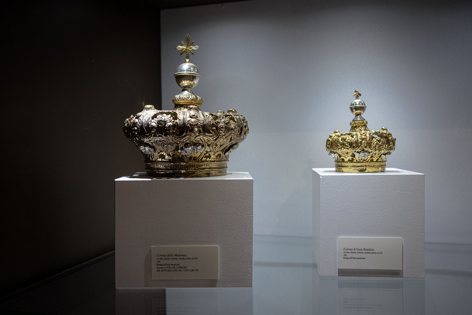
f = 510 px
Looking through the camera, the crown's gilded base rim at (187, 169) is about 33.9 inches away.
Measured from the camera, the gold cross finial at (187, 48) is 37.5 inches away.
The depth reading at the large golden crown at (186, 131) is 32.9 inches.
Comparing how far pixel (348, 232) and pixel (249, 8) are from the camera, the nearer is pixel (348, 232).
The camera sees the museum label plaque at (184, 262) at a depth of 32.7 inches.
